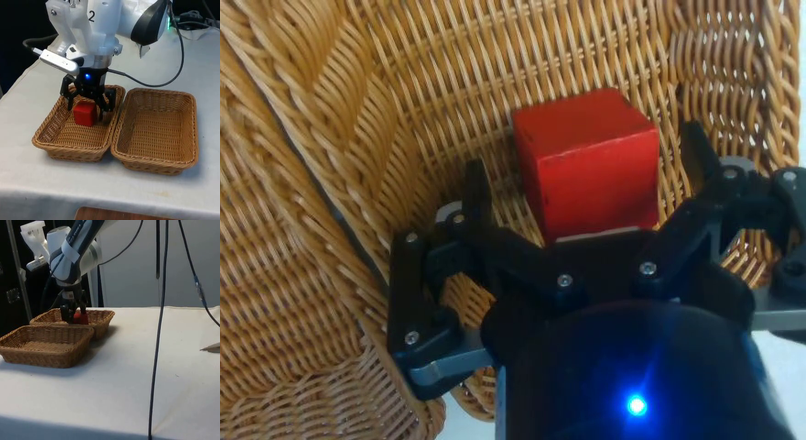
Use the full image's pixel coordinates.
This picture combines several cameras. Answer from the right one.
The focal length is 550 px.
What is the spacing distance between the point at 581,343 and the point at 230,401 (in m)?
0.294

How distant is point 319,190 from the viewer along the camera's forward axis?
8.48 inches

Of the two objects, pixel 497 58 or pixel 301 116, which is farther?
pixel 497 58

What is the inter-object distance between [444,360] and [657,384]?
62 millimetres

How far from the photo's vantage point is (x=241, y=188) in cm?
26.0

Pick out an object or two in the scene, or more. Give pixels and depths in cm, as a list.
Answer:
- red cube (586, 161): 22.4 cm

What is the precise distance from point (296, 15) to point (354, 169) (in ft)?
0.184

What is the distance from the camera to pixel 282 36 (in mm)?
183

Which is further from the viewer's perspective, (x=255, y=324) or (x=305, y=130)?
(x=255, y=324)

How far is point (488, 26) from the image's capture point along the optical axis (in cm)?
24.0

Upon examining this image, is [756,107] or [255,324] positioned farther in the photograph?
[255,324]

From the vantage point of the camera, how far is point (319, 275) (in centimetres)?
29.6

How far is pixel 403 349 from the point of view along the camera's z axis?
144mm

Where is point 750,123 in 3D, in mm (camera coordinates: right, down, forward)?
(105, -47, 251)

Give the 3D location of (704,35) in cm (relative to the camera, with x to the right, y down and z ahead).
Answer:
(8.4, -8.6, 24.8)

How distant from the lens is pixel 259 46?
0.179m

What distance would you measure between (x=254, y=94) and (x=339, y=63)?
0.037m

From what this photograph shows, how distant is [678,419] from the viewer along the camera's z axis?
9.9 centimetres
